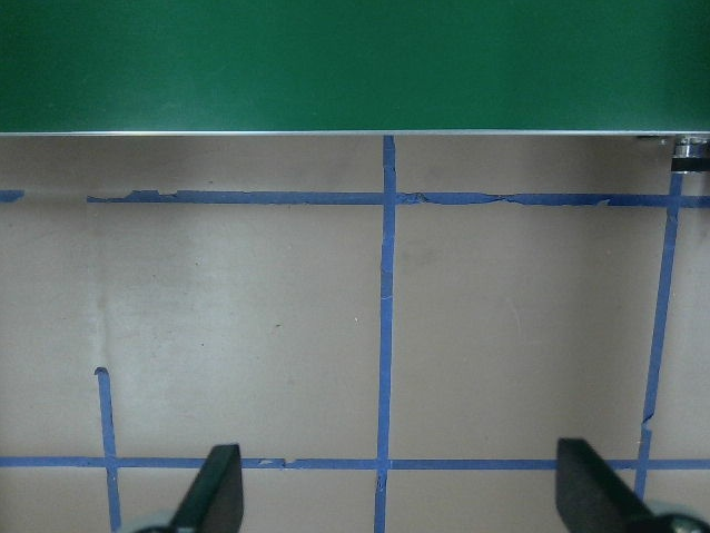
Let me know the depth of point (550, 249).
43.1 cm.
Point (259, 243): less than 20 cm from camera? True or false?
False.
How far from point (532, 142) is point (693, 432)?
30.2 cm.
